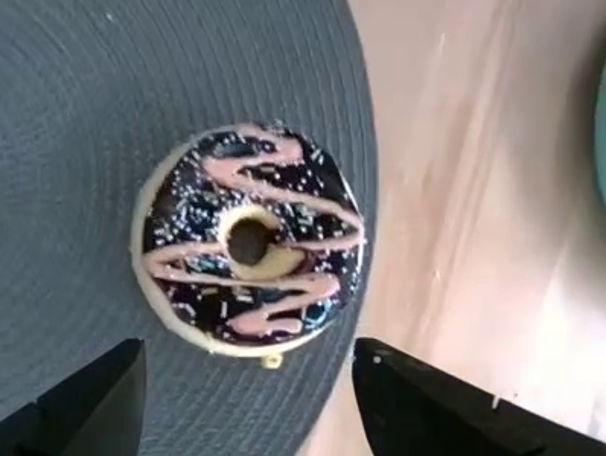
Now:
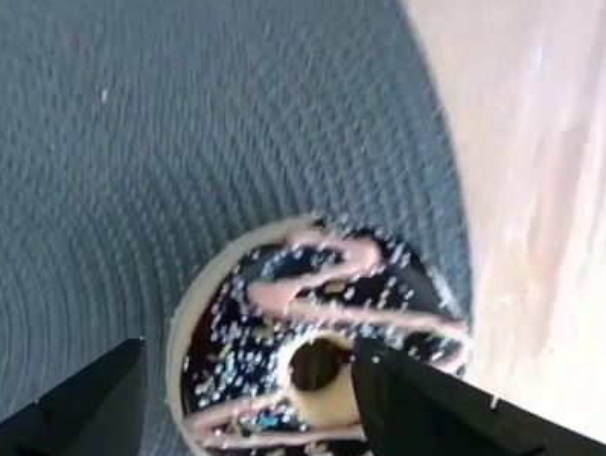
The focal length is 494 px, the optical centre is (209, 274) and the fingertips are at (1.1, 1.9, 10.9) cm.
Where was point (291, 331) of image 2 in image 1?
[232, 197]
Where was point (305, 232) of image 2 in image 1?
[250, 127]
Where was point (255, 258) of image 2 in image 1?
[211, 139]
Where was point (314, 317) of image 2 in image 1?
[249, 189]
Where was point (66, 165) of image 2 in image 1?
[72, 65]
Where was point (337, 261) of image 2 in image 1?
[271, 150]
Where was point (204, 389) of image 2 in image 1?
[161, 231]
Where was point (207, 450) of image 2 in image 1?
[157, 281]
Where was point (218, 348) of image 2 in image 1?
[176, 202]
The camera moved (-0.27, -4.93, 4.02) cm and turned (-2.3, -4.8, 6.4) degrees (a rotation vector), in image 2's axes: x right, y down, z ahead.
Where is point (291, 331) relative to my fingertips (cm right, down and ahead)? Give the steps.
In image 1: (232, 197)
Lens distortion: small
With the camera's turn undone = (232, 197) rotated by (2.3, 4.8, -6.4) degrees = (264, 172)
Shift in y = 172 - 331 = -159 px
Pixels from centre = 172 - 274 = -102 px
Depth = (focal length · move down - pixels from centre · move ahead) / shift = (494 · (-4.93) - (-102) · 4.02) / (-159) = (-2435.42 - (-410.04)) / (-159) = -2025.38 / (-159) = 12.7 cm
Right of the camera = (x - centre x) · depth / focal length = (291 - 209) · 12.7 / 494 = 2.1 cm
Down from the camera = (y - centre y) · depth / focal length = (331 - 274) · 12.7 / 494 = 1.5 cm
From the fingertips = (right, down, depth) - fingertips = (2.1, 1.5, 12.7) - (1.1, 1.9, 10.9) = (1.0, -0.4, 1.8) cm
Would closing now pinch that exact spot? no
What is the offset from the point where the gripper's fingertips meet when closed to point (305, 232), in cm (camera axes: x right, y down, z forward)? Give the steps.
In image 1: (250, 127)
Lens distortion: small
With the camera's turn undone = (250, 127) rotated by (2.3, 4.8, -6.4) degrees = (275, 98)
Shift in y = 98 - 232 = -134 px
Pixels from centre = 98 - 274 = -176 px
Depth = (focal length · move down - pixels from centre · move ahead) / shift = (494 · (-4.93) - (-176) · 4.02) / (-134) = (-2435.42 - (-707.52)) / (-134) = -1727.9 / (-134) = 12.9 cm
Right of the camera = (x - centre x) · depth / focal length = (305 - 209) · 12.9 / 494 = 2.5 cm
Down from the camera = (y - centre y) · depth / focal length = (232 - 274) · 12.9 / 494 = -1.1 cm
From the fingertips = (right, down, depth) - fingertips = (2.5, -1.1, 12.9) - (1.1, 1.9, 10.9) = (1.4, -3.0, 2.0) cm
Would closing now pinch that exact spot? no
